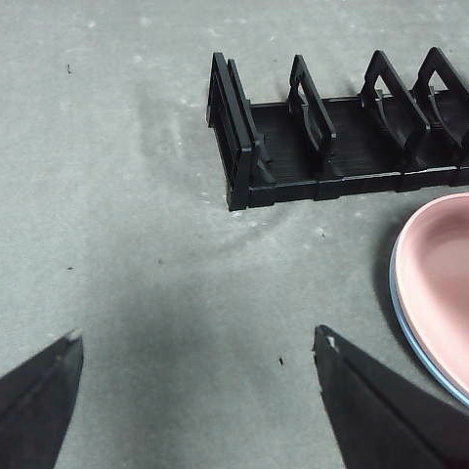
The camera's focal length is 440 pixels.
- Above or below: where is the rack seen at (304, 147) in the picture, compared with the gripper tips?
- In the picture, the rack seen at (304, 147) is above the gripper tips.
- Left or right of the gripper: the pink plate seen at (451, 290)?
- Hmm, right.
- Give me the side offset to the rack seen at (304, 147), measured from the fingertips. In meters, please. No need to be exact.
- For the rack seen at (304, 147): 0.10 m to the right.
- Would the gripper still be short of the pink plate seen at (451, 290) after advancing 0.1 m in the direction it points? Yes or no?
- yes
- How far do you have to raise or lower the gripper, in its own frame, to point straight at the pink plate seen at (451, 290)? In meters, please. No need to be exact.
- In the gripper's frame, the vertical correction needed to align with the pink plate seen at (451, 290) is 0.10 m down.
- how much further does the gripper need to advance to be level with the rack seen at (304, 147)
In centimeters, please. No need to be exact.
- 34 cm more.
